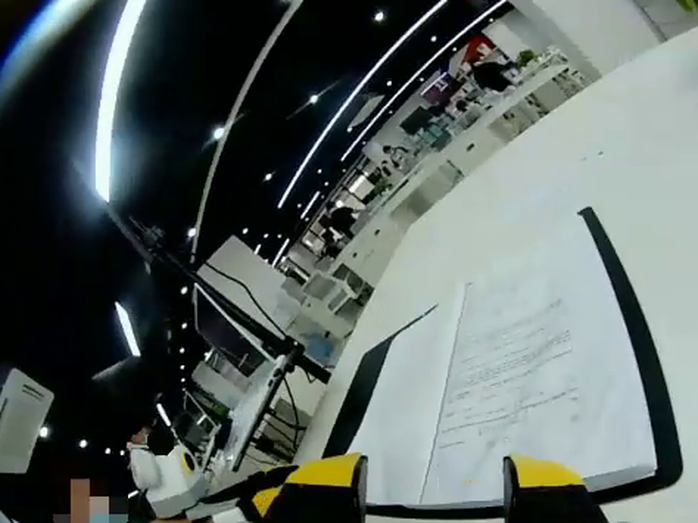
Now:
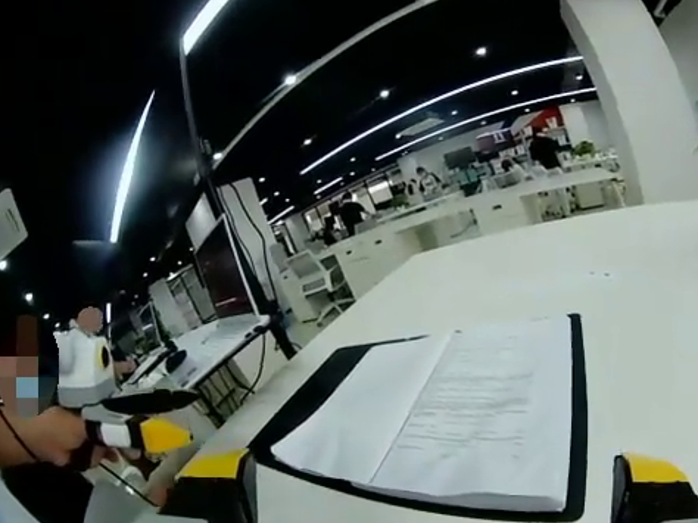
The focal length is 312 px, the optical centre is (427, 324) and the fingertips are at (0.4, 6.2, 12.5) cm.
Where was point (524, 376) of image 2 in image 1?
[554, 305]
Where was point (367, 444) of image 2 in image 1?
[409, 453]
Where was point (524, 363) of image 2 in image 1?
[550, 289]
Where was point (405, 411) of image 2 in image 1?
[438, 401]
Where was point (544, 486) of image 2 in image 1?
[622, 453]
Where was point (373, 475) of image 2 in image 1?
[421, 490]
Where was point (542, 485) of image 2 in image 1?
[620, 451]
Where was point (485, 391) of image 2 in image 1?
[516, 342]
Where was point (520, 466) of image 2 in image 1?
[584, 428]
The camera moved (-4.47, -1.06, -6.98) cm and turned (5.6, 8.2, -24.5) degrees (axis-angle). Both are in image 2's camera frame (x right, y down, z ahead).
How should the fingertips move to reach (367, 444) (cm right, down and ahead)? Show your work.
Same point in image 1: (409, 453)
Lens distortion: small
Corrected for the turn = (409, 453) rotated by (-5.6, -8.2, 24.5) degrees = (300, 463)
Disparity in x = 300 - 367 = -67 px
Pixels from centre = 300 - 427 = -127 px
Depth = (focal length × move right - pixels from centre × move ahead) / disparity = (312 × (-4.47) - (-127) × (-6.98)) / (-67) = (-1394.64 - 886.46) / (-67) = -2281.1 / (-67) = 34.0 cm
Right of the camera ≈ -7.0 cm
Down from the camera ≈ 13.9 cm
Offset = (right, down, depth) - fingertips = (-7.0, 13.9, 34.0) - (0.4, 6.2, 12.5) = (-7.4, 7.7, 21.5) cm
Would the fingertips close on that exact spot? no
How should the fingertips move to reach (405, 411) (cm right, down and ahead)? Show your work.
Same point in image 1: (438, 401)
Lens distortion: small
Corrected for the turn = (438, 401) rotated by (-5.6, -8.2, 24.5) degrees = (353, 422)
Disparity in x = 353 - 405 = -52 px
Pixels from centre = 353 - 427 = -74 px
Depth = (focal length × move right - pixels from centre × move ahead) / disparity = (312 × (-4.47) - (-74) × (-6.98)) / (-52) = (-1394.64 - 516.52) / (-52) = -1911.16 / (-52) = 36.8 cm
Right of the camera ≈ -2.6 cm
Down from the camera ≈ 10.6 cm
Offset = (right, down, depth) - fingertips = (-2.6, 10.6, 36.8) - (0.4, 6.2, 12.5) = (-3.0, 4.4, 24.3) cm
Would the fingertips close on that exact spot? no
